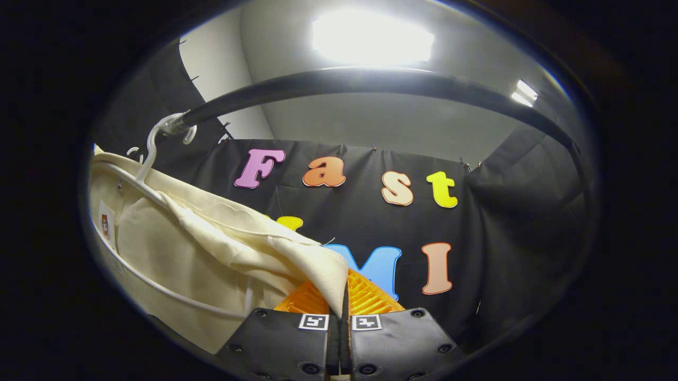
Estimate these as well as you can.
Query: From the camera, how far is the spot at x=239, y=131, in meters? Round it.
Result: 1.8
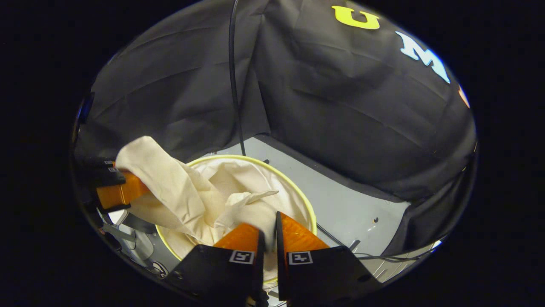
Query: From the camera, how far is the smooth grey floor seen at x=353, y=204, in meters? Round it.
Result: 0.6
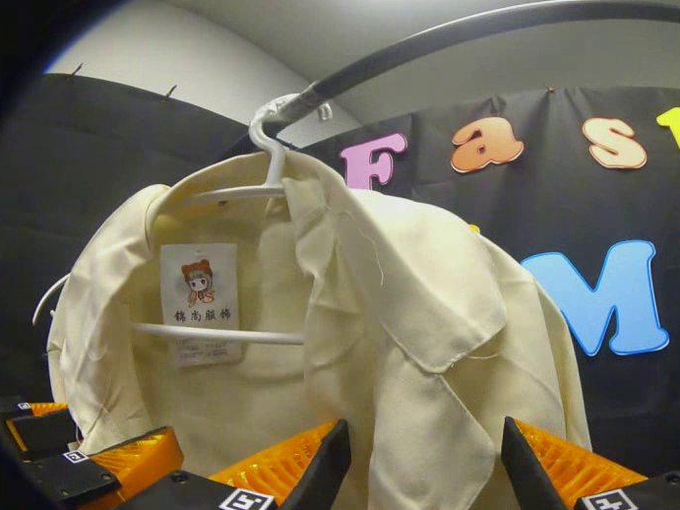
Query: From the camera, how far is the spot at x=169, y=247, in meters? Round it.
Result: 0.2
